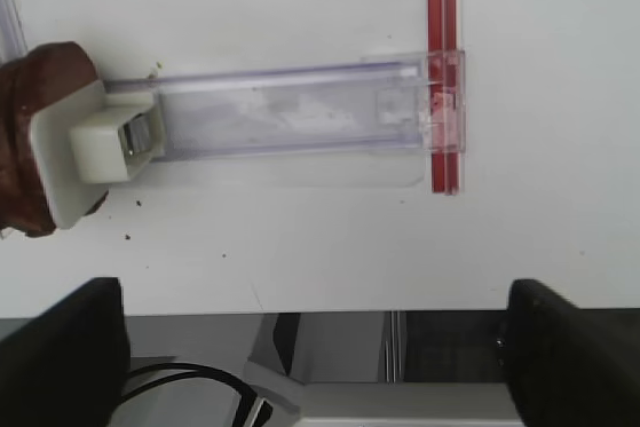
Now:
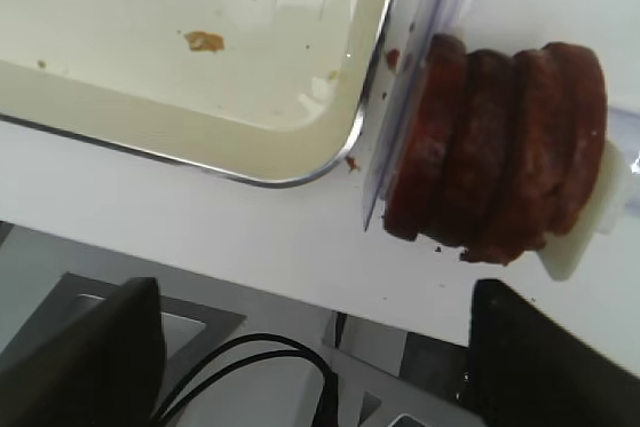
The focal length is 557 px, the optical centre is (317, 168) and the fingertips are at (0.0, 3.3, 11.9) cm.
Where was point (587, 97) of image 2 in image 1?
[22, 82]
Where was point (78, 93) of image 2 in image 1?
out of view
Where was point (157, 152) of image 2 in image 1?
out of view
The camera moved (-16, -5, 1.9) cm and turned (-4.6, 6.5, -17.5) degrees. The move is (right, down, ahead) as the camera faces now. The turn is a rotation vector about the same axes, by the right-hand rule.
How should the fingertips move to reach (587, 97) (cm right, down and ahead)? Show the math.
Same point in image 1: (22, 82)
Lens distortion: small
Without the rotation = (22, 82) rotated by (4.6, -6.5, 17.5) degrees = (-20, -75)
Parallax in x = -20 - 587 = -607 px
Pixels from centre = -20 - 317 = -337 px
Depth = (focal length * move right - pixels from centre * move ahead) / parallax = (557 * (-16) - (-337) * 1.9) / (-607) = (-8912 - (-640.3)) / (-607) = -8271.7 / (-607) = 13.6 cm
Right of the camera = (x - centre x) * depth / focal length = (587 - 317) * 13.6 / 557 = 6.6 cm
Down from the camera = (y - centre y) * depth / focal length = (97 - 168) * 13.6 / 557 = -1.7 cm
Offset = (right, down, depth) - fingertips = (6.6, -1.7, 13.6) - (0.0, 3.3, 11.9) = (6.6, -5.0, 1.7) cm
Between the fingers? no
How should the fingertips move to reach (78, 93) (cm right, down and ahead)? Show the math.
Same point in image 1: out of view, so can't triangulate
Depth by eye: about 19.9 cm
Right of the camera: about -8.4 cm
Down from the camera: about -2.6 cm
Offset = (right, down, depth) - fingertips = (-8.4, -2.6, 19.9) - (0.0, 3.3, 11.9) = (-8.4, -5.9, 8.0) cm
Between the fingers? no
